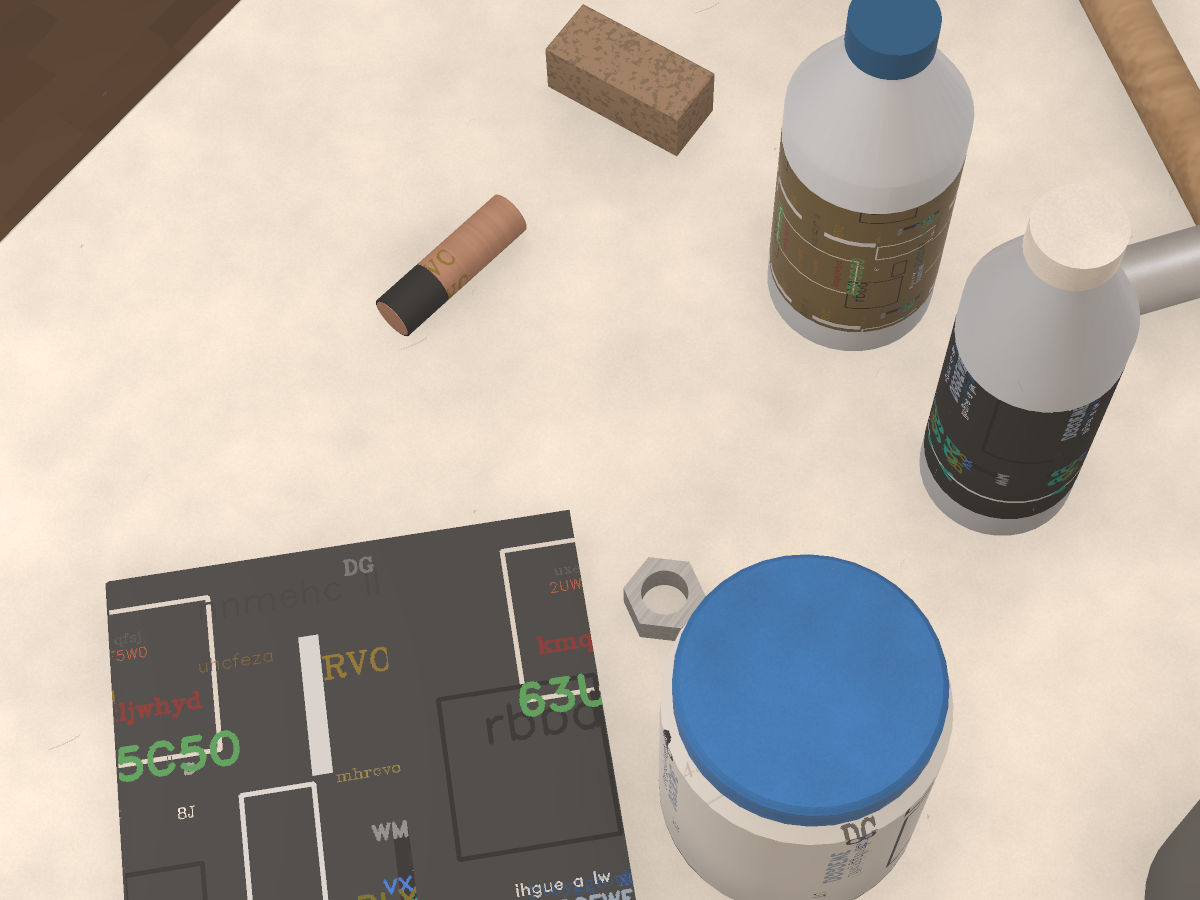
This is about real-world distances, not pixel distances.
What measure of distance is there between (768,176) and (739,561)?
6.60 inches

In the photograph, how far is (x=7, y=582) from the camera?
0.76 metres

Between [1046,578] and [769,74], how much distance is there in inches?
9.55

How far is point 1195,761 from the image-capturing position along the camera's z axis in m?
0.72

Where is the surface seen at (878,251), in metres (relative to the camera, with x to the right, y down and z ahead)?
(0.098, -0.070, 0.724)

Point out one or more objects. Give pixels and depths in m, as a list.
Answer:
- box [630, 79]: 0.815 m

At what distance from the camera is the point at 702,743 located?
606mm

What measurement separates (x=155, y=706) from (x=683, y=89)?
12.30 inches

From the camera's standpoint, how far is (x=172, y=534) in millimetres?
762

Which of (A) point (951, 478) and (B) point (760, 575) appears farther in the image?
(A) point (951, 478)

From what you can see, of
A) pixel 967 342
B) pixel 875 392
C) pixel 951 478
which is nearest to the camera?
pixel 967 342

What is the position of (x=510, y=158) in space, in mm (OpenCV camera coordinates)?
(-36, -117, 832)

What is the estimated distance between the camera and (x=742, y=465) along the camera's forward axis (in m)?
0.77

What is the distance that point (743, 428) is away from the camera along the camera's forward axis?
77.6 centimetres

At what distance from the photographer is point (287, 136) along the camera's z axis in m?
0.84

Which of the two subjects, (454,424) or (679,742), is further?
(454,424)

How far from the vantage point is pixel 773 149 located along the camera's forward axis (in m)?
0.83

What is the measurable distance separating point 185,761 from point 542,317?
218 millimetres
